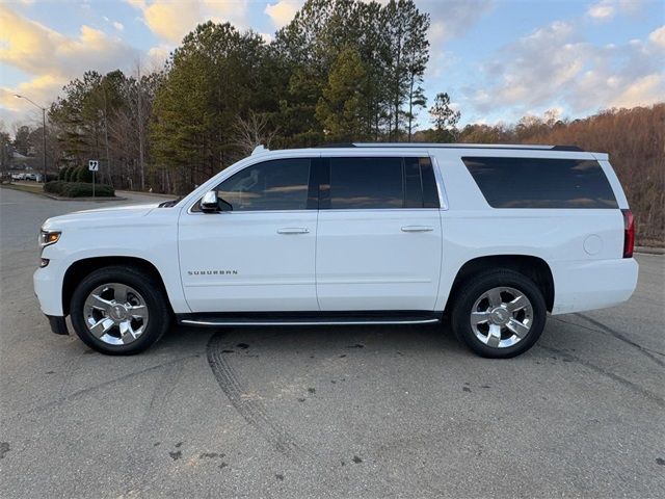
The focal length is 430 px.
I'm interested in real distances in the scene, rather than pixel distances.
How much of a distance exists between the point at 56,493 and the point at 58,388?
1.38 metres

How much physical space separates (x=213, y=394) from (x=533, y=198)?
3300 millimetres

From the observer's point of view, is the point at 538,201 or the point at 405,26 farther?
the point at 405,26

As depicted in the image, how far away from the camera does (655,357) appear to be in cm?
418

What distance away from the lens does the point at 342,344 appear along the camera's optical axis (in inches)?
174

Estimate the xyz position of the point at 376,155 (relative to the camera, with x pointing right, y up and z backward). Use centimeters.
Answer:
(42, 89, -407)

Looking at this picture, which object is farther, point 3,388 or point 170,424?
point 3,388

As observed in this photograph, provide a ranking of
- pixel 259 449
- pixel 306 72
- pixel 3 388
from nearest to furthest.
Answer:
pixel 259 449, pixel 3 388, pixel 306 72

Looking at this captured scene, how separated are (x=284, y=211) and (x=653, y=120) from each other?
28.1m

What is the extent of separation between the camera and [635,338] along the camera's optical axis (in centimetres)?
467

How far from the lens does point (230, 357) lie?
4.11 meters

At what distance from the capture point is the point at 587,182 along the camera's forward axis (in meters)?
4.05

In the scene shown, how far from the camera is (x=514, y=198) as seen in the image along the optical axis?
4016 mm

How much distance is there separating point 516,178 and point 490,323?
139 cm

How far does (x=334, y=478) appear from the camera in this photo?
8.13ft

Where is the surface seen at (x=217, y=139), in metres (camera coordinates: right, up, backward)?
(-10.67, 10.19, -40.16)

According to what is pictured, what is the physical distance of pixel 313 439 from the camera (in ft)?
9.35

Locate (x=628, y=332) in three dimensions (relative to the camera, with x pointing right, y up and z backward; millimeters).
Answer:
(3323, -929, -4855)

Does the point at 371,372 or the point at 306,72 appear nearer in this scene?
the point at 371,372

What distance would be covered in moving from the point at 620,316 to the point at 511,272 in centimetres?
246

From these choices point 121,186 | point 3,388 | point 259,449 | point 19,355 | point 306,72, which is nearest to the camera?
point 259,449

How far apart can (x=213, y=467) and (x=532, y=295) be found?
9.96 feet

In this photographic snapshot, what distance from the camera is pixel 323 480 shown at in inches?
96.8
